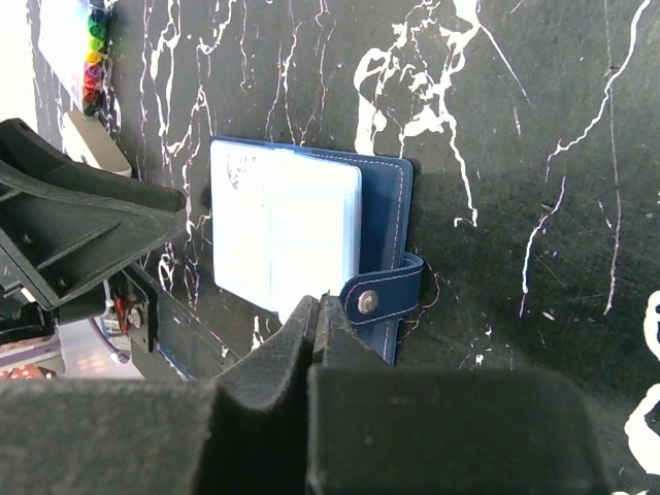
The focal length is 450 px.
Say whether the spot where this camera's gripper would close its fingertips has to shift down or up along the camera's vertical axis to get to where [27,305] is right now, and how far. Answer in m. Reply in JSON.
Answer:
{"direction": "down", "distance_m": 0.033}

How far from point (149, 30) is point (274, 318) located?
239 millimetres

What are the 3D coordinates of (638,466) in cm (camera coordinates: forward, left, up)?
(14.6, -10.5, -7.4)

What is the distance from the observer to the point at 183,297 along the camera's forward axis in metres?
0.376

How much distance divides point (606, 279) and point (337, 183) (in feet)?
0.363

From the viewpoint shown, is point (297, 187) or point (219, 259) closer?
point (297, 187)

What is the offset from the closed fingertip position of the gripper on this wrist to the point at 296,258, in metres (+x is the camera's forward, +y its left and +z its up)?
(0.084, 0.013, 0.014)

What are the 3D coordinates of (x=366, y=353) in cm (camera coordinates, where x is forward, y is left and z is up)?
(9.2, -0.8, -2.2)

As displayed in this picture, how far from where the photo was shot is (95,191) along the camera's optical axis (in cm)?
30.5

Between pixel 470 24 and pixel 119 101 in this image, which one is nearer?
pixel 470 24

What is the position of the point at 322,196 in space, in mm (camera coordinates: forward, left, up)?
(208, 3, 24)

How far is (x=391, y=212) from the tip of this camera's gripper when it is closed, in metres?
0.067

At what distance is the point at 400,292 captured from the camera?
18.0 centimetres

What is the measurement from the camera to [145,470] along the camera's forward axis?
0.030 m

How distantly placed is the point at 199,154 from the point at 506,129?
0.222 metres

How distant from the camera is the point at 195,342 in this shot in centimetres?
38.1

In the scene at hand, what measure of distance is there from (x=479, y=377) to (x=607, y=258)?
136 millimetres

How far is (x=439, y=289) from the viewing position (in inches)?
7.58

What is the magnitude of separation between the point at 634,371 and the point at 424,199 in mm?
98

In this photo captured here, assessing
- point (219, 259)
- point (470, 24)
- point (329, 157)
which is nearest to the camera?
point (470, 24)

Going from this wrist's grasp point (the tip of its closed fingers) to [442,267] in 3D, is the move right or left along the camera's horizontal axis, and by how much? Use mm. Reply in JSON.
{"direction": "right", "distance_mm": 52}

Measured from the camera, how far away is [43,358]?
76.0cm

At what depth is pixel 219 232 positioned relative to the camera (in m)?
0.291

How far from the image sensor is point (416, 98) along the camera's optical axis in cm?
18.6

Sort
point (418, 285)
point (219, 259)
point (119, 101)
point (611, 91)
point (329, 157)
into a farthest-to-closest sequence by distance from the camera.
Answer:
1. point (119, 101)
2. point (219, 259)
3. point (329, 157)
4. point (418, 285)
5. point (611, 91)

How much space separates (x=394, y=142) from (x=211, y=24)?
161 mm

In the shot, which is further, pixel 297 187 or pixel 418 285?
pixel 297 187
